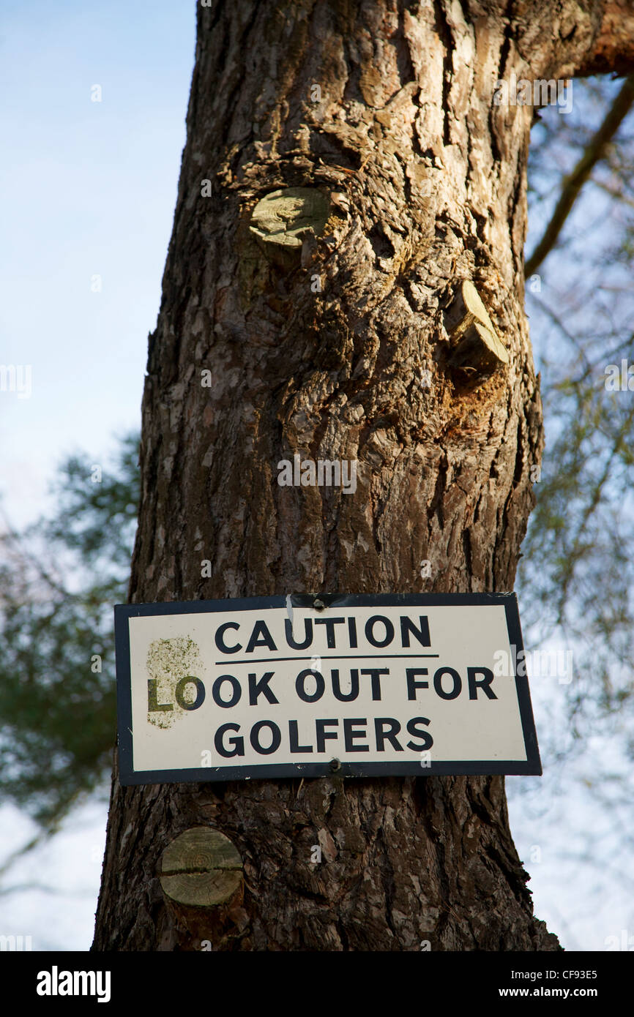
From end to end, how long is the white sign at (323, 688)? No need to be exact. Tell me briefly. 49cm.
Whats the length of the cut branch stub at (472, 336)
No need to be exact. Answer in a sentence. I'd guess 13cm.
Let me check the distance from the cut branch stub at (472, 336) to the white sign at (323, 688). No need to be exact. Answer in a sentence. They're about 49cm apart.
